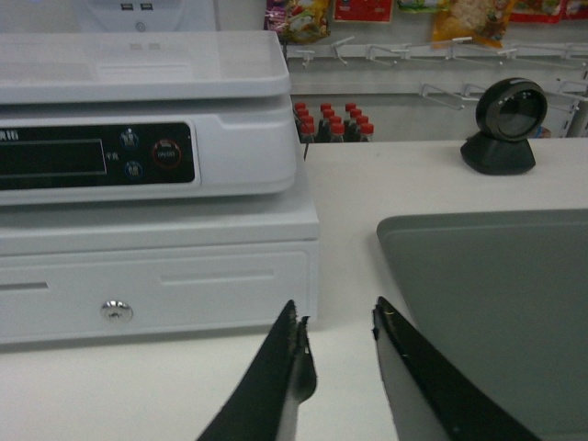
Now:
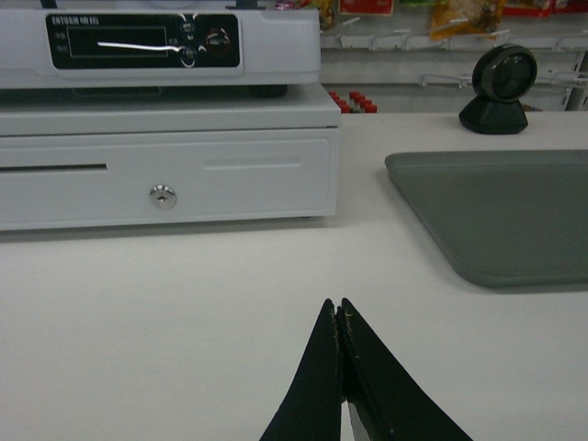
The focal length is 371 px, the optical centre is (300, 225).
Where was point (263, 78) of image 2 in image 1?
[225, 189]
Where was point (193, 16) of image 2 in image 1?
[135, 126]
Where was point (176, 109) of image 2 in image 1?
[124, 226]
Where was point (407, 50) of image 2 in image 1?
[407, 59]
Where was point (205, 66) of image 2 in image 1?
[153, 182]
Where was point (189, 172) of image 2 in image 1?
[144, 288]
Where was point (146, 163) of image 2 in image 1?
[93, 281]
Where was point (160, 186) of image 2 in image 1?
[113, 302]
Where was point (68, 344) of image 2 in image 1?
out of view
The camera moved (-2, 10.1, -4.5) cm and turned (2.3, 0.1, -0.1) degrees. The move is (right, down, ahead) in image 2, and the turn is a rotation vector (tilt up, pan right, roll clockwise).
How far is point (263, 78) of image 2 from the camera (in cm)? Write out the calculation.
In image 1: (225, 189)
Lens distortion: small
Corrected for the turn = (225, 189) rotated by (-2.3, -0.1, 0.1) degrees = (225, 204)
Shift in y = 204 - 78 = 126 px
Pixels from centre = 204 - 225 = -21 px
Depth = (focal length * move down - pixels from centre * move ahead) / shift = (371 * 10.1 - (-21) * (-4.5)) / 126 = (3747.1 - 94.5) / 126 = 3652.6 / 126 = 29.0 cm
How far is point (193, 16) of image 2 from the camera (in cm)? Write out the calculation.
In image 1: (135, 126)
Lens distortion: small
Corrected for the turn = (135, 126) rotated by (-2.3, -0.1, 0.1) degrees = (136, 141)
Shift in y = 141 - 16 = 125 px
Pixels from centre = 141 - 225 = -84 px
Depth = (focal length * move down - pixels from centre * move ahead) / shift = (371 * 10.1 - (-84) * (-4.5)) / 125 = (3747.1 - 378) / 125 = 3369.1 / 125 = 27.0 cm
